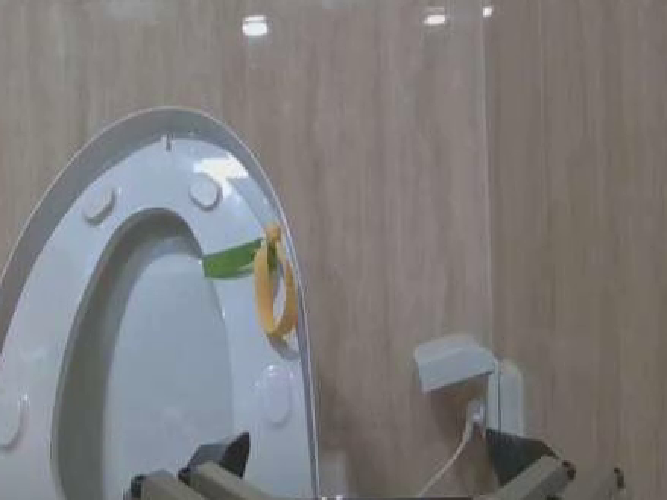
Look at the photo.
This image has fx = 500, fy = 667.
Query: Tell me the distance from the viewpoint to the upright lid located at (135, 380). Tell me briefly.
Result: 0.608 m, roughly.
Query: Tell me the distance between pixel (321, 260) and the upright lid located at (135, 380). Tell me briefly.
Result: approx 0.366 m
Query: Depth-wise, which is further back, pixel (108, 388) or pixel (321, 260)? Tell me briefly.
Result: It would be pixel (321, 260).
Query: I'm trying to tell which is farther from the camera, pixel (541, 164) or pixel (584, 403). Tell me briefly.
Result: Pixel (541, 164), it's more distant.
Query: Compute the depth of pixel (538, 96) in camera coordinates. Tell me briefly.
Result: I'd say 0.662 m.
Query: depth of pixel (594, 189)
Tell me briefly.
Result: The depth is 0.516 m.
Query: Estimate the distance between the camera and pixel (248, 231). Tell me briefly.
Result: About 0.573 m.
